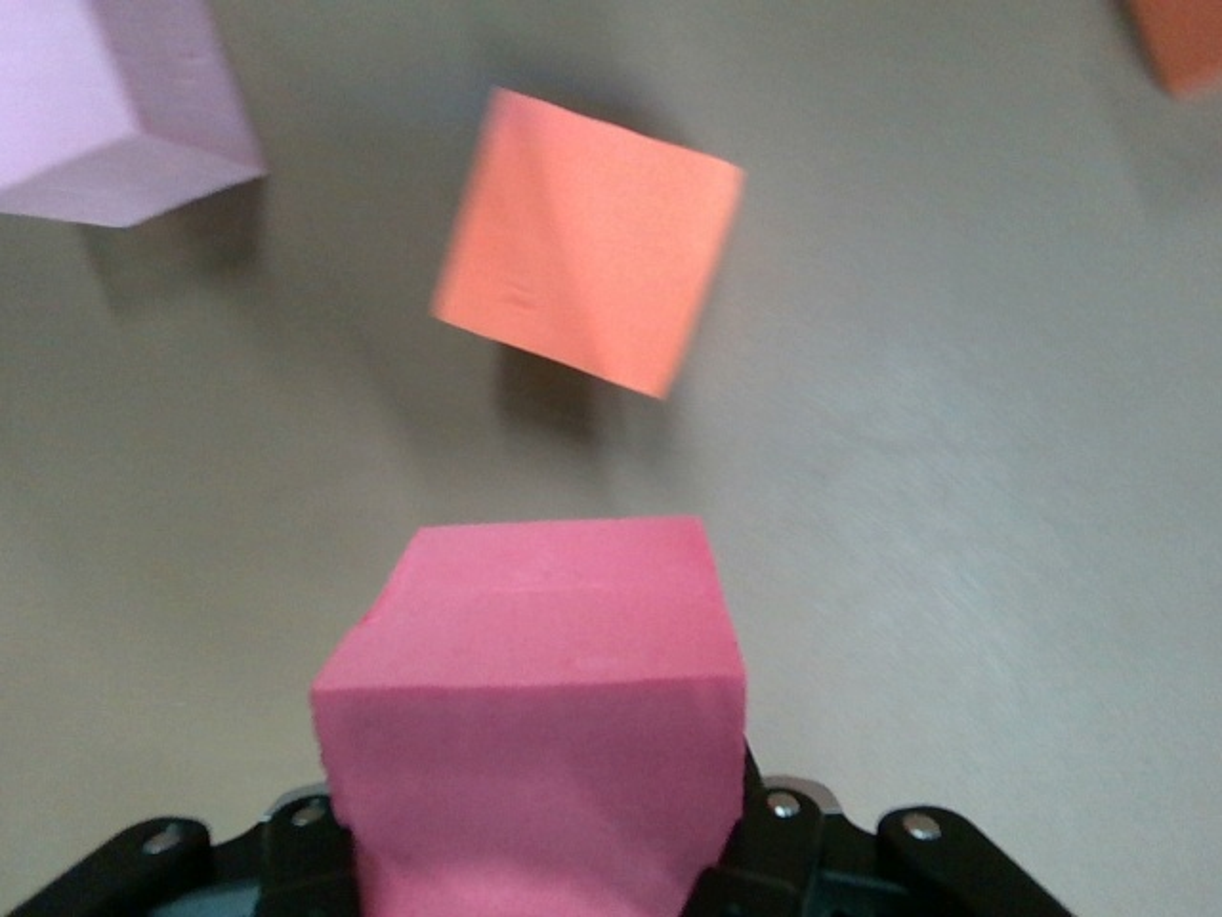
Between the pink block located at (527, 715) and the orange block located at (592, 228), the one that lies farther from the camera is the orange block.
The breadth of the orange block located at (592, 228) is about 2.5 inches.
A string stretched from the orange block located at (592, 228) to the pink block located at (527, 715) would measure 4.8 inches.
